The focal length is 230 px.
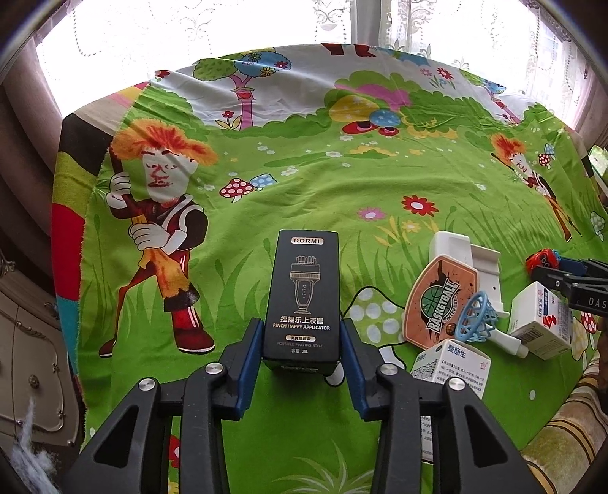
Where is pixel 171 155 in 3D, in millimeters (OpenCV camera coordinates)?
(-134, -112, 201)

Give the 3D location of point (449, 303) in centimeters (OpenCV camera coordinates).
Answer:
(10.1, 2.7, 13.3)

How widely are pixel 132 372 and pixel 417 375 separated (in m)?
0.18

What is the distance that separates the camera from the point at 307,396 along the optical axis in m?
0.13

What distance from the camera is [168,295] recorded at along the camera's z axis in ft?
0.49

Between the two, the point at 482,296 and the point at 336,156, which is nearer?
the point at 482,296

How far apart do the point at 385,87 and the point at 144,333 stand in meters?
0.49

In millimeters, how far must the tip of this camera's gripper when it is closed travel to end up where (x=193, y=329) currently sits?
76

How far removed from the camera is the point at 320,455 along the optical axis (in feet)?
0.35

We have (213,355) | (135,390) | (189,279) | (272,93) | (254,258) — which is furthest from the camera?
(272,93)

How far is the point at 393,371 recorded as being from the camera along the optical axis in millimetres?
75

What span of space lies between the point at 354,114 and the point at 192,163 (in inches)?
10.10

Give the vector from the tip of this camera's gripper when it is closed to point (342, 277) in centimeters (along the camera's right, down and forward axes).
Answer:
(3.2, -2.4, 4.4)

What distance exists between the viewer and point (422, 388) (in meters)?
0.07

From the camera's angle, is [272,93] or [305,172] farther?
[272,93]

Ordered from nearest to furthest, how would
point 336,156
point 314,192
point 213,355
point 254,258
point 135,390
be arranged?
point 135,390 → point 213,355 → point 254,258 → point 314,192 → point 336,156

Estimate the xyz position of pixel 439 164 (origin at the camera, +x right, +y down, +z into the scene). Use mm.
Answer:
(191, -134, 259)

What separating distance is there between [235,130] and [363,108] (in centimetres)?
20.5

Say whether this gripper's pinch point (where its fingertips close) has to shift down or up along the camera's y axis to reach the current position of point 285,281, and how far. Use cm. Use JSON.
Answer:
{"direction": "up", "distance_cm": 2.5}

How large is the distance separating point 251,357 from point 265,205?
0.16 m

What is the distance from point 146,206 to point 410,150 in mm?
335

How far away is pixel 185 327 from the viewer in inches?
5.65

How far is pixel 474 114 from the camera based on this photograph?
30.7 cm

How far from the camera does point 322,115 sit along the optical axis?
30.6 cm

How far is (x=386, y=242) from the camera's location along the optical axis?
0.19m

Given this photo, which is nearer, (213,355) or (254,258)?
(213,355)

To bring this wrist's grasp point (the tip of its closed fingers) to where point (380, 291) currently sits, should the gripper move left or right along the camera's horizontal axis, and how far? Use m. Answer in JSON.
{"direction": "right", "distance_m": 0.060}
